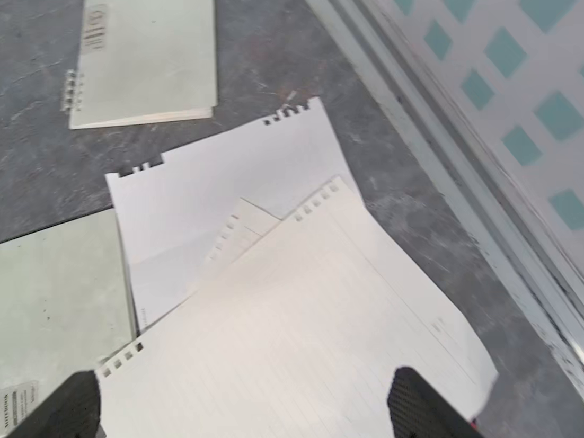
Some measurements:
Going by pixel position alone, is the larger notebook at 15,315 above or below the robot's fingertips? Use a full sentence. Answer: The larger notebook at 15,315 appears above the robot's fingertips in the camera image.
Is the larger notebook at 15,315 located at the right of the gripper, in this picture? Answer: nope
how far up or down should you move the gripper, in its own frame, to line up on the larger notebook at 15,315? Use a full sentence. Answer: For the arm to point straight at the larger notebook at 15,315, its up/down shift in gripper coordinates is 9.8 cm down.
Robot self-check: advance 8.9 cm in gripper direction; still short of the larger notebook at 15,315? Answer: yep
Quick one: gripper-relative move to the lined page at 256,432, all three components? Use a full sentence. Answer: To land the fingertips on the lined page at 256,432, translate the gripper 0.8 cm right, 15.6 cm down and 9.0 cm forward.
